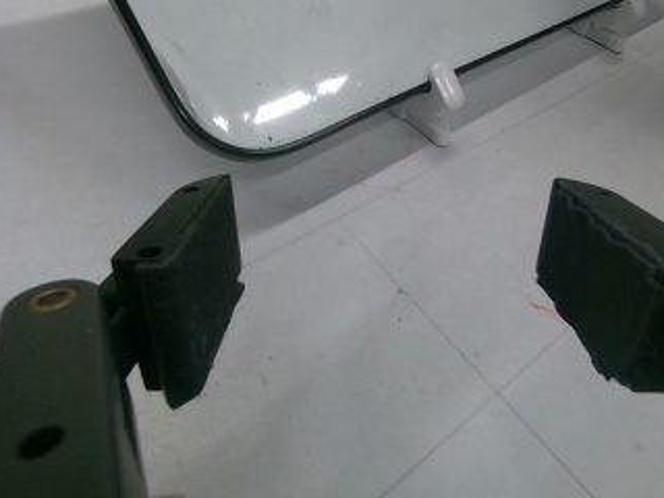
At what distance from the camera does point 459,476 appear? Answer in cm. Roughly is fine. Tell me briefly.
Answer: The camera is separated from point 459,476 by 13 cm.
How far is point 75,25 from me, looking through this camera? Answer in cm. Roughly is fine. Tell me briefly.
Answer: Along the camera's viewing axis, point 75,25 is 28 cm out.
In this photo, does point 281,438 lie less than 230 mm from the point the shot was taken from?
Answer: yes
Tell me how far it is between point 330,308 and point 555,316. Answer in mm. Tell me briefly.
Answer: The estimated distance from point 555,316 to point 330,308 is 87 mm.
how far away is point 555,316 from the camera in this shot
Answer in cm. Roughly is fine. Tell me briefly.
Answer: Relative to the camera, point 555,316 sits at a depth of 17 cm.
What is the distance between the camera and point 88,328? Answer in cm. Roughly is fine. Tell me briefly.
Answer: In camera coordinates, point 88,328 has a depth of 7 cm.
